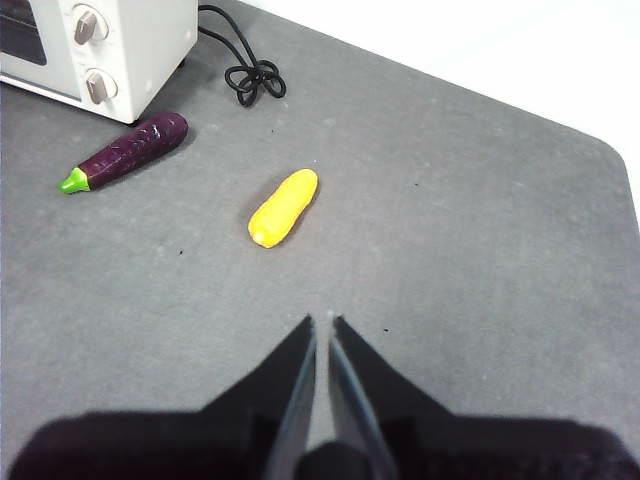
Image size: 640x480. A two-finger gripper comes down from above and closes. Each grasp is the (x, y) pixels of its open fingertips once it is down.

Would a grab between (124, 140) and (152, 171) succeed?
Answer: Yes

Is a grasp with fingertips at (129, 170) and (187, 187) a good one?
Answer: No

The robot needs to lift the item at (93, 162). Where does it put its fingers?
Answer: [[100, 146], [137, 185]]

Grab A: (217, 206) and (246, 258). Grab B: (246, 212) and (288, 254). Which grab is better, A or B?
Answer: B

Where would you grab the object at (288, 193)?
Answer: [[264, 199], [306, 225]]

